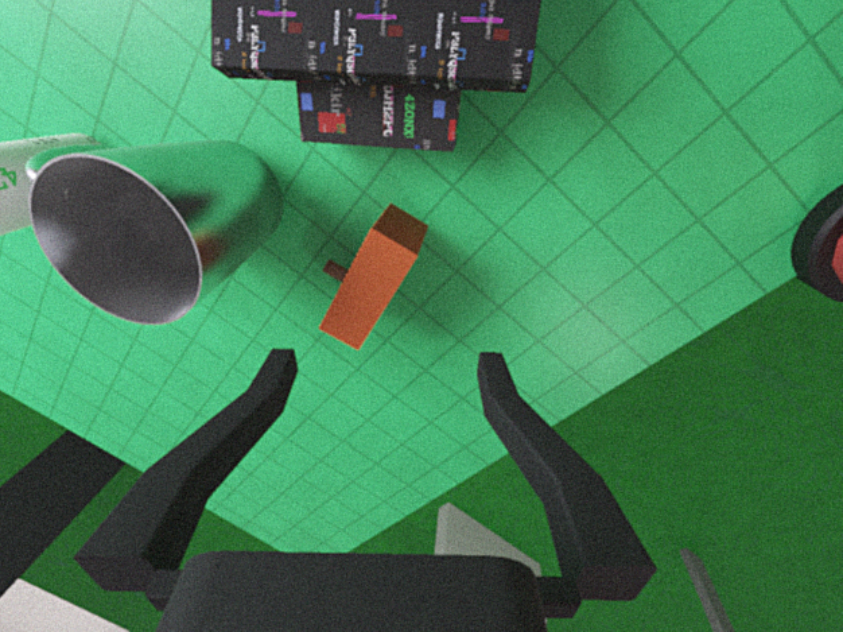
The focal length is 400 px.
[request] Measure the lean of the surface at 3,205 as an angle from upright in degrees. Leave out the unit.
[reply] 0
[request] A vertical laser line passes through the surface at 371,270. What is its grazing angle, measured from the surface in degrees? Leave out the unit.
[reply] 90
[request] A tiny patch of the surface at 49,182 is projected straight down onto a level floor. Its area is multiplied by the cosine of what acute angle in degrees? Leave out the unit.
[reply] 89
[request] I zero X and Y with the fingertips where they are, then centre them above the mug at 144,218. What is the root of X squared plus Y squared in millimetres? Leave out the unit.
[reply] 162
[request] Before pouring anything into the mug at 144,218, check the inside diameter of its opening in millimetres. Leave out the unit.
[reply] 95
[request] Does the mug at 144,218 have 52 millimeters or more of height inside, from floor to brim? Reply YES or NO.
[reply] YES
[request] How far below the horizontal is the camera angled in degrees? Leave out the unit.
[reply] 59
